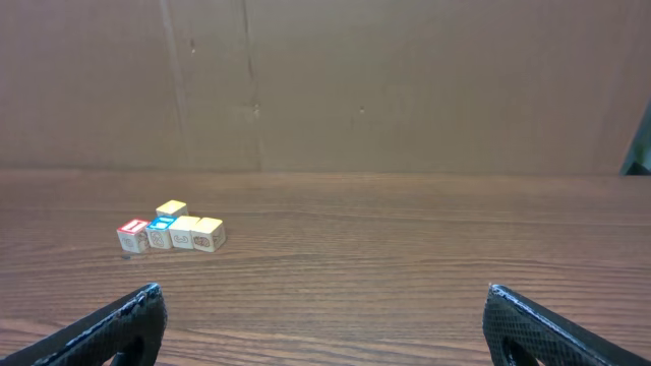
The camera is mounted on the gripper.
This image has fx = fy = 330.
Estimate how far from the lens the blue cube @ [161, 233] is. I need it in cm. Round it. -> Roughly 42 centimetres.
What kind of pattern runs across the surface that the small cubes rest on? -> It has a brown wood-grain pattern with streaks running mostly from side to side.
How far would I have to move to get from the blue cube @ [161, 233] to the red-and-white cube @ [133, 234] in a straight line in cm? Round it. -> Roughly 3 centimetres.
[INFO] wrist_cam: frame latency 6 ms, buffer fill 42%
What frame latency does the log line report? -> The log line reports a frame latency of 6 ms.
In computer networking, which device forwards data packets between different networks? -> A router
what is distance between the cardboard wall @ [326, 82] and pixel [137, 168]
I need it in cm. Round it. -> Roughly 43 centimetres.
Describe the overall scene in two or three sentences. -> A group of small cubes with coloured tops sits on a brown wood-grain surface, towards the left. A plain brown panel that looks like cardboard stands behind it. Two dark gripper fingers reach in from the lower corners.
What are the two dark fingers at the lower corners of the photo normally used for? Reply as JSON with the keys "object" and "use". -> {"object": "gripper fingers", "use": "grasping and holding objects"}
